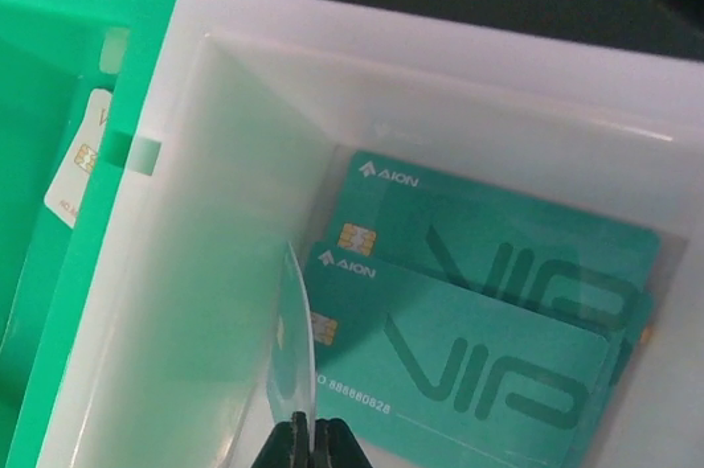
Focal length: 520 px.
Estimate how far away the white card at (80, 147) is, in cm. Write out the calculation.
True size ~ 5.3 cm
Edge pixels: (57, 216), (101, 90)
Size in pixels = sqrt((101 - 57)**2 + (216 - 90)**2) = 133 px
Distance from the camera = focal length * true size / size in pixels = 520 * 5.3 / 133 = 20.7 cm
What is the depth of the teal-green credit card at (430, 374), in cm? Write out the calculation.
True size ~ 5.3 cm
Edge pixels: (399, 454), (465, 288)
Size in pixels = sqrt((465 - 399)**2 + (454 - 288)**2) = 179 px
Distance from the camera = focal length * true size / size in pixels = 520 * 5.3 / 179 = 15.4 cm
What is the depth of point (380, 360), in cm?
15.5
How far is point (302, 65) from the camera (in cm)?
9.2
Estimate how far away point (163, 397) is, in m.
0.125
